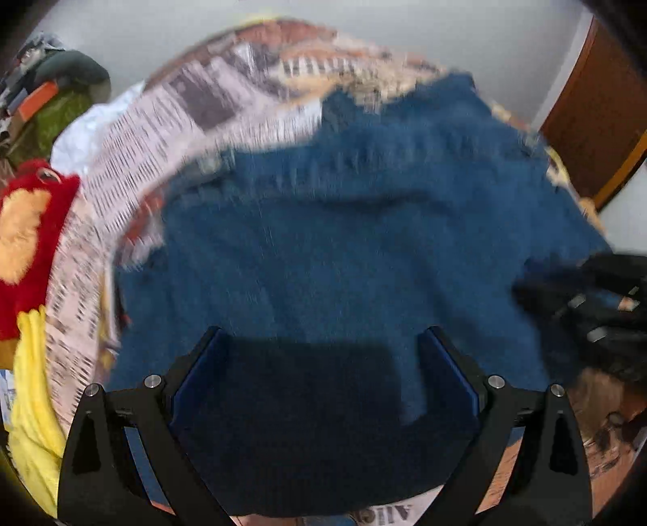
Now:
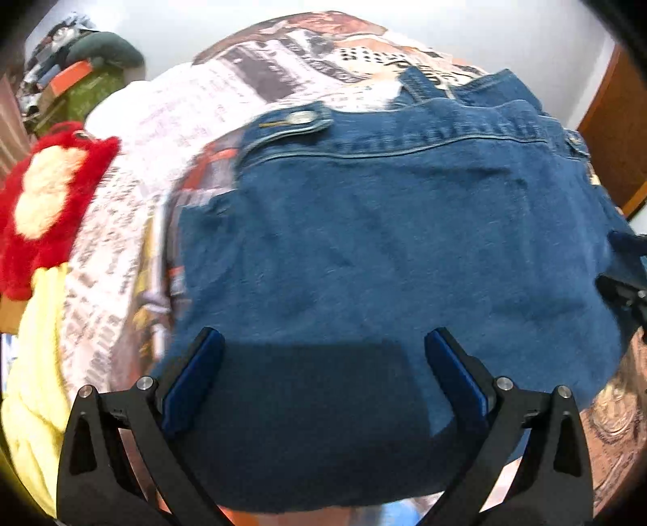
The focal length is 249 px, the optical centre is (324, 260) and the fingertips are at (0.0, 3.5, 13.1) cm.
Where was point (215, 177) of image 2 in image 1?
[151, 228]
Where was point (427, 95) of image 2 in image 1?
[346, 122]
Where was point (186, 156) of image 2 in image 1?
[132, 201]
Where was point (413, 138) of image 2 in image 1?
[321, 172]
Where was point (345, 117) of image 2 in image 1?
[254, 159]
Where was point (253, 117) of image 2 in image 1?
[184, 157]
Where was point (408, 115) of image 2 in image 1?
[319, 148]
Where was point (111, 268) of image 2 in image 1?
[80, 315]
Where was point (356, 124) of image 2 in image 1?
[263, 164]
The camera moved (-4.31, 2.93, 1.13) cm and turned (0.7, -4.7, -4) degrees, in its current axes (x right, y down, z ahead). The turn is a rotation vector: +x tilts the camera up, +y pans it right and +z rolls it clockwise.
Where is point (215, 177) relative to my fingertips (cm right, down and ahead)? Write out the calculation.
Same point in image 1: (151, 228)
Lens distortion: large, but it has little effect on this depth
With the camera's turn undone = (151, 228) rotated by (-0.7, 4.7, 4) degrees = (182, 222)
Disparity in y = 222 - 177 = 45 px
Pixels from centre = 222 - 260 = -38 px
Depth = (focal length · move down - pixels from centre · move ahead) / disparity = (249 · 2.93 - (-38) · 1.13) / 45 = (729.57 - (-42.94)) / 45 = 772.51 / 45 = 17.2 cm
Right of the camera ≈ -8.5 cm
Down from the camera ≈ -6.4 cm
From the fingertips = (right, down, depth) - fingertips = (-8.5, -6.4, 17.2) - (0.0, 3.5, 13.1) = (-8.5, -9.9, 4.1) cm
Between the fingers? no
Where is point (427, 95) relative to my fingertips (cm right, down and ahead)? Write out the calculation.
Same point in image 1: (346, 122)
Lens distortion: too large to triangulate
Depth by eye ≈ 15.1 cm
Right of the camera ≈ 8.0 cm
Down from the camera ≈ -12.9 cm
From the fingertips = (right, down, depth) - fingertips = (8.0, -12.9, 15.1) - (0.0, 3.5, 13.1) = (8.0, -16.4, 2.0) cm
Between the fingers? no
